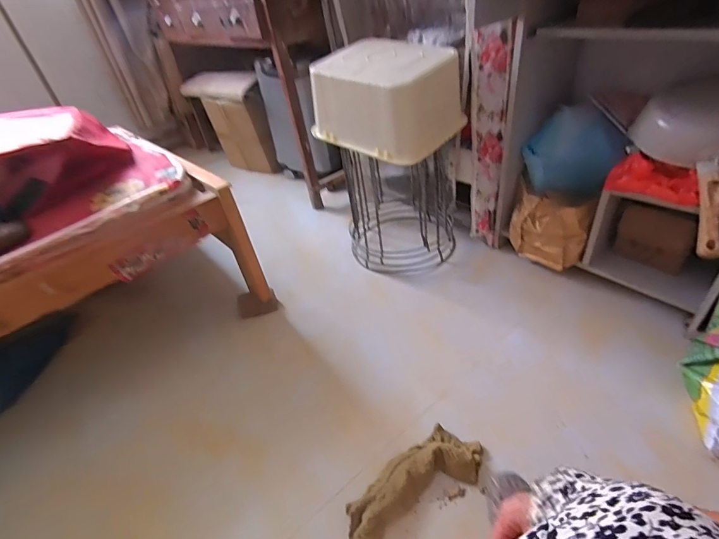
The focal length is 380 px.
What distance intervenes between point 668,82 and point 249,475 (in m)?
1.215

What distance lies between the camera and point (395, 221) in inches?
55.07

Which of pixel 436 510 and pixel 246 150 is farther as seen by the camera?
pixel 246 150

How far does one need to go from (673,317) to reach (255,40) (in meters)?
1.451

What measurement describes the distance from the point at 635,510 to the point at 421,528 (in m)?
0.498

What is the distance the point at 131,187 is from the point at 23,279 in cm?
29.3

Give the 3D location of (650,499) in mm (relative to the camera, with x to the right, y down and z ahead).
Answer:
(185, 146, 244)

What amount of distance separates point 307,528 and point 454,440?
31.1 cm

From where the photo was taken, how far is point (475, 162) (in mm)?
1077

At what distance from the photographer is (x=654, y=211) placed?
0.865m

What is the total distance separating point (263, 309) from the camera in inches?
42.95

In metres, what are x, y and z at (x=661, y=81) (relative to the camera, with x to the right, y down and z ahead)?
(0.661, -0.411, 0.839)

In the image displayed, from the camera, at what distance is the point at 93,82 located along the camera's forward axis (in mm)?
1990

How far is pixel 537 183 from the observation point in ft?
3.402

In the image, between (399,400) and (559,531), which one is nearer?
(559,531)

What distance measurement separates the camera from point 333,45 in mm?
1296

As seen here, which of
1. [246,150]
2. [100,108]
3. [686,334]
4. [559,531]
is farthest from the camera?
[100,108]

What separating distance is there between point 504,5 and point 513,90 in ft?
0.595

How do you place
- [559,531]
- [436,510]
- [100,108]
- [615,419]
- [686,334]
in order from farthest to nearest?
[100,108], [686,334], [615,419], [436,510], [559,531]

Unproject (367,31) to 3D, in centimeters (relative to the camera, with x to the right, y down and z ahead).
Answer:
(2.4, -71.3, 115.0)

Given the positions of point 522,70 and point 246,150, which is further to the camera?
point 246,150

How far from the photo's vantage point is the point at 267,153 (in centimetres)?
181.7

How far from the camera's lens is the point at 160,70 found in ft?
6.824
